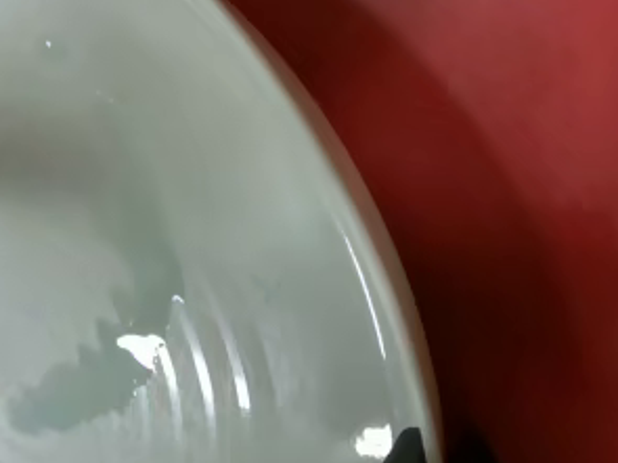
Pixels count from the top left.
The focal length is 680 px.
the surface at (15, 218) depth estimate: 5 in
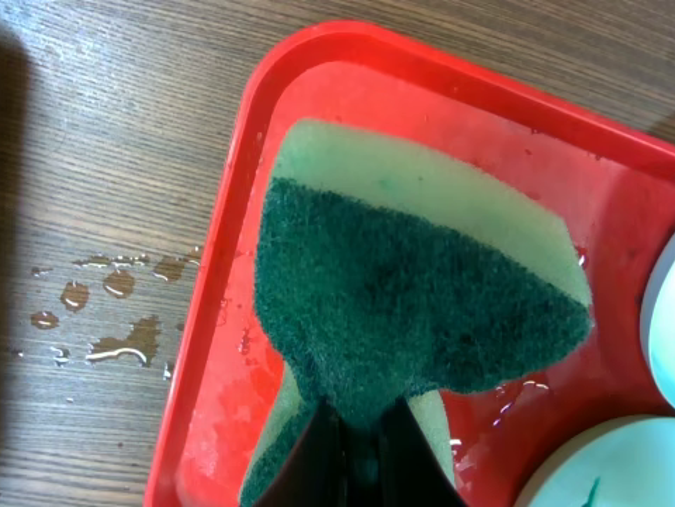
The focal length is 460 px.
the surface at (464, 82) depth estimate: 8 in
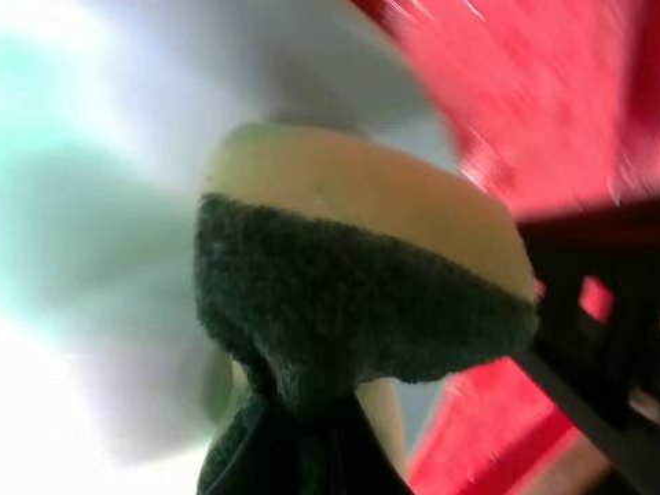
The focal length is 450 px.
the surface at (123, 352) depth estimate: 4 in
